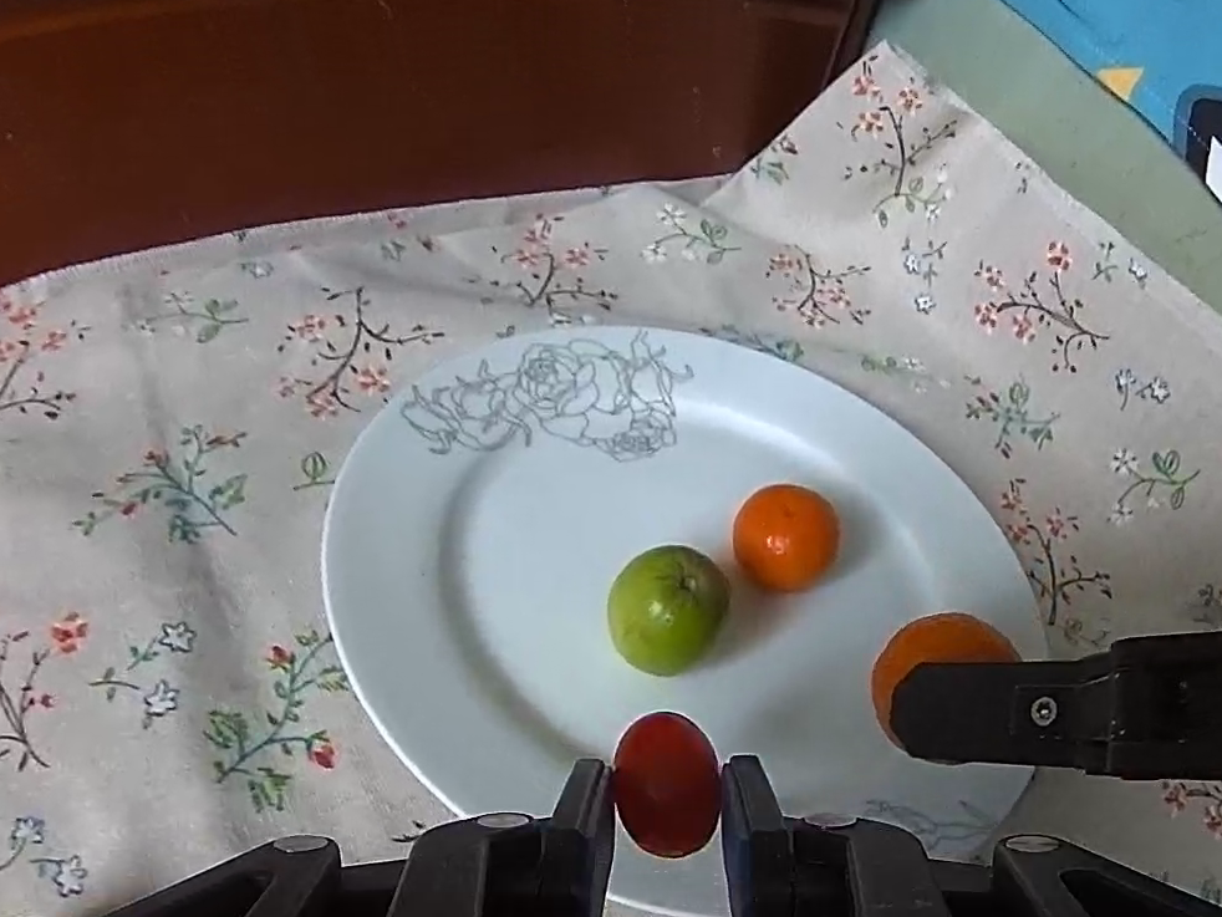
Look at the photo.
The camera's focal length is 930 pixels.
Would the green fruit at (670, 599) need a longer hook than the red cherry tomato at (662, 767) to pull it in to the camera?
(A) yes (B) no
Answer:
A
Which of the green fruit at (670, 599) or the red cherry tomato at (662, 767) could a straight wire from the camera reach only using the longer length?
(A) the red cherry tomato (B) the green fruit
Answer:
B
